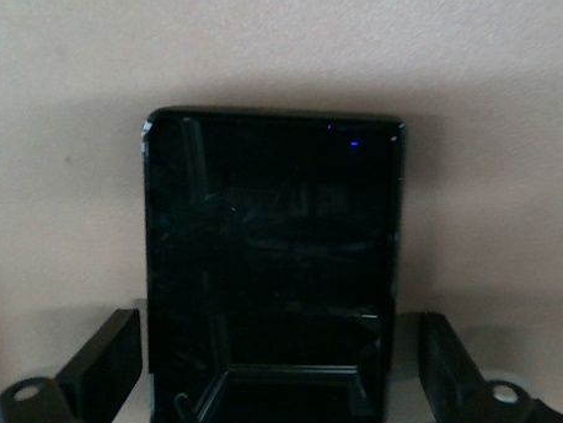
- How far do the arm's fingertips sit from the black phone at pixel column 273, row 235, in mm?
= 55
